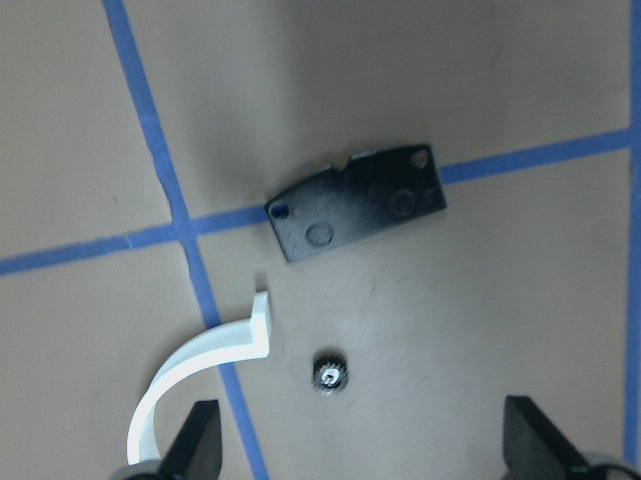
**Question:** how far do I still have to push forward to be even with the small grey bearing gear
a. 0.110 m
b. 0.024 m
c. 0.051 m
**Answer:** a. 0.110 m

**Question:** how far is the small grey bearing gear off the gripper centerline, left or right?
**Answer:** Left: 0.009 m

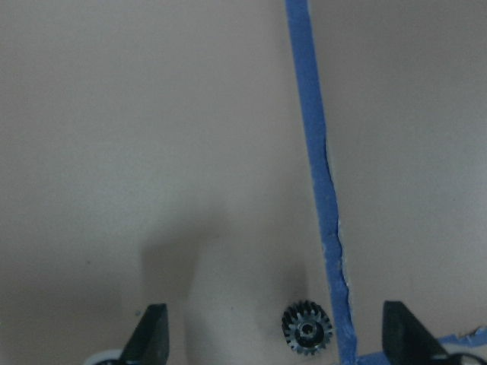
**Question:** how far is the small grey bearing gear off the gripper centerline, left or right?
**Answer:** Right: 0.016 m

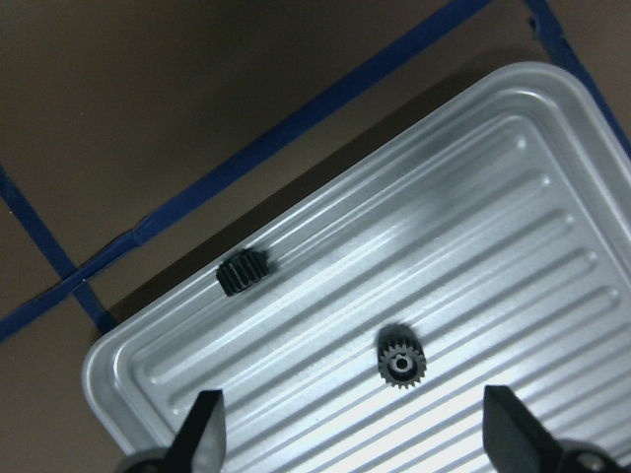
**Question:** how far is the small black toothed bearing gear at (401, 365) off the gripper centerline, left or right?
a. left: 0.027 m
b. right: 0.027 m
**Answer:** b. right: 0.027 m

